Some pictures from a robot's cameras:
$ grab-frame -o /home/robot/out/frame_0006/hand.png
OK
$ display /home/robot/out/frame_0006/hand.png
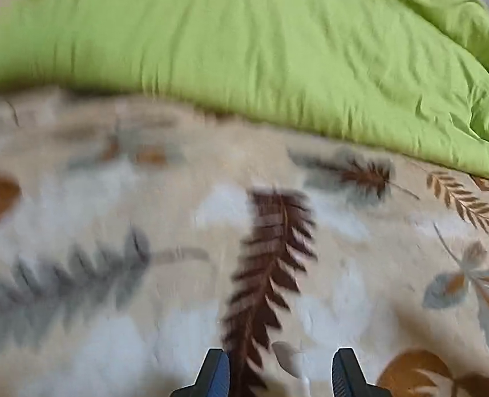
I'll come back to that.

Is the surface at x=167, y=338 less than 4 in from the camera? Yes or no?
No
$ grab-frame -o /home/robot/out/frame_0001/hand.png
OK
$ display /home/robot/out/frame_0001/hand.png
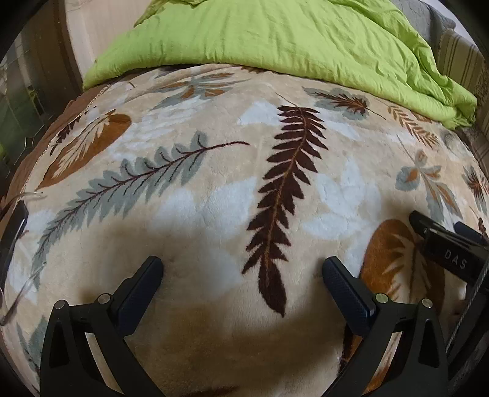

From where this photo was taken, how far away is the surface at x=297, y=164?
6.2 in
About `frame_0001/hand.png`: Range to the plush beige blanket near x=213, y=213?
4.9 in
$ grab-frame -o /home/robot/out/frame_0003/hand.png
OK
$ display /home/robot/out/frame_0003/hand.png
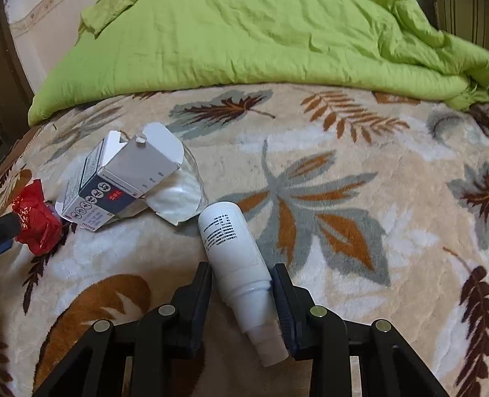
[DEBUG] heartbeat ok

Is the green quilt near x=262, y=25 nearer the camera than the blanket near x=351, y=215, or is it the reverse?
The blanket
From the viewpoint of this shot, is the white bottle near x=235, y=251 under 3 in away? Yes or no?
No
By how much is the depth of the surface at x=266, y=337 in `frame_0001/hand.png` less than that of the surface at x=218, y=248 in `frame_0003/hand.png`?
1.4 in
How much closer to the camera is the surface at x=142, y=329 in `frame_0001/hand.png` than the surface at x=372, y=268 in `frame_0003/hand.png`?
1.8 in
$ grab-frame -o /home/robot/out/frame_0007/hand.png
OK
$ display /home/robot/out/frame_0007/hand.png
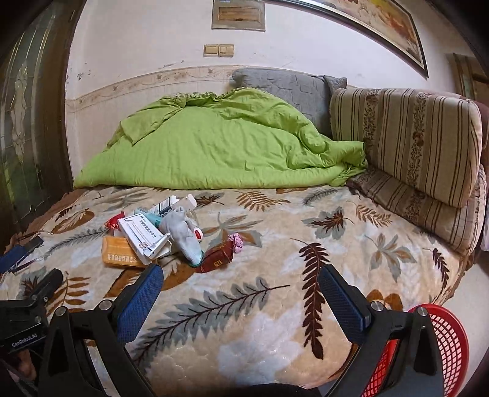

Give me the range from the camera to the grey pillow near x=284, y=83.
31.4 in
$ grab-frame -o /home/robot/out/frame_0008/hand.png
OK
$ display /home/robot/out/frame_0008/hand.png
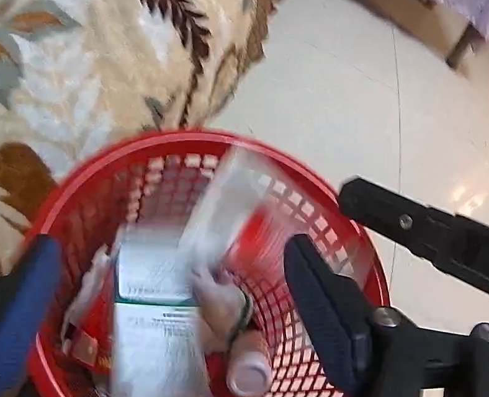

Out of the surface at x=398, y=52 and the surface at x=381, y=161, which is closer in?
The surface at x=381, y=161
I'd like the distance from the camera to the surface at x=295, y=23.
50.3 in
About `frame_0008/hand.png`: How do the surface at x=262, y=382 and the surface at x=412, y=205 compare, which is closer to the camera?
The surface at x=412, y=205
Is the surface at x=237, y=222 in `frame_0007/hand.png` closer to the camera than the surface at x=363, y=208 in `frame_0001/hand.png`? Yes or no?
No
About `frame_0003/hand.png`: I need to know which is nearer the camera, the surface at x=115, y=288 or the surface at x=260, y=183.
The surface at x=115, y=288
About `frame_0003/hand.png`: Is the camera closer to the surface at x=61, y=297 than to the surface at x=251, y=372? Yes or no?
No
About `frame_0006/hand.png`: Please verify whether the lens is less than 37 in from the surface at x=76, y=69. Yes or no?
Yes
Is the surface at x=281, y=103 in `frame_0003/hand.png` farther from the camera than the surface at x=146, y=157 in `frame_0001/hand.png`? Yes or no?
Yes
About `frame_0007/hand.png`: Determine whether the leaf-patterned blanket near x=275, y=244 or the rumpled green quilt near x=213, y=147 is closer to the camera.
The leaf-patterned blanket
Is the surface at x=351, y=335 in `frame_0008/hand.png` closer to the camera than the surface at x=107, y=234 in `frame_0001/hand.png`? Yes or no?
Yes
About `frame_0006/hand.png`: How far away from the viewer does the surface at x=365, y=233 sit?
11.5 in
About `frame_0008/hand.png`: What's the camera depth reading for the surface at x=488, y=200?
44.6 in
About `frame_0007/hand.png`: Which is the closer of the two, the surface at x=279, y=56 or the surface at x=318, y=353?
The surface at x=318, y=353
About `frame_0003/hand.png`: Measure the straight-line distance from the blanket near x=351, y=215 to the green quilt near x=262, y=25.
15.4 in
